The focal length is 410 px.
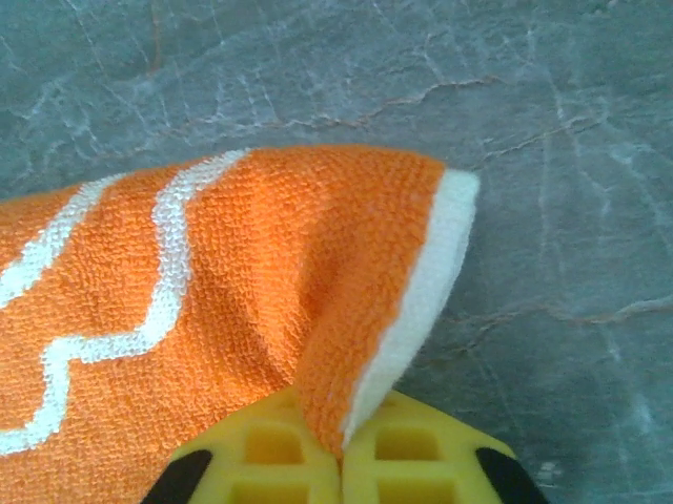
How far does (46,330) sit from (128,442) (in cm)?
3.3

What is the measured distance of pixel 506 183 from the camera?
8.8cm

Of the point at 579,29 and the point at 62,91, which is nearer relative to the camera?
the point at 579,29

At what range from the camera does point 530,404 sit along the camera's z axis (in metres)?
0.089

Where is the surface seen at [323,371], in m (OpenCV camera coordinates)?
(-0.003, 0.021, 0.072)

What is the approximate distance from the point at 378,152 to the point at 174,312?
0.185 ft

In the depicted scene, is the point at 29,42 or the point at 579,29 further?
the point at 29,42

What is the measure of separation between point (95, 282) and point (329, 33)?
78 mm

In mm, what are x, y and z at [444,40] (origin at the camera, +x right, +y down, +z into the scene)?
(23, -45, 89)

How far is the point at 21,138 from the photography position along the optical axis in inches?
4.28

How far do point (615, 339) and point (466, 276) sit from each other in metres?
0.033

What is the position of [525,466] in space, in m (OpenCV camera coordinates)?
(0.041, 0.048, 0.090)

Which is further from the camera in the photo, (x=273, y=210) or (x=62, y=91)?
(x=62, y=91)

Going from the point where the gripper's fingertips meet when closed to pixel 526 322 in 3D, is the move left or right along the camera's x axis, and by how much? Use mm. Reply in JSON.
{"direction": "right", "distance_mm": 40}

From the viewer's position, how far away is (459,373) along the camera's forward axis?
3.61 inches

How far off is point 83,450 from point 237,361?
47 millimetres

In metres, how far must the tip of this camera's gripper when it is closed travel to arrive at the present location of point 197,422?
0.034

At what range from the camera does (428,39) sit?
0.293ft

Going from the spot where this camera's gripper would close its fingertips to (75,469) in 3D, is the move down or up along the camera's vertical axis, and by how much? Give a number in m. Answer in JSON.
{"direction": "down", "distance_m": 0.019}

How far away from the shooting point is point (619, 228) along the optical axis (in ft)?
0.277

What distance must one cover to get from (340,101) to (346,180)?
2.5 centimetres

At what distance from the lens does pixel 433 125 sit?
90mm

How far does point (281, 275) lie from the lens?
0.278ft

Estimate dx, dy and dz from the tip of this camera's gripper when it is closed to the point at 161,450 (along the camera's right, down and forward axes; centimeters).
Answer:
(-4.2, 1.2, 0.2)

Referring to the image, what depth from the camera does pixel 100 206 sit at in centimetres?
9.1
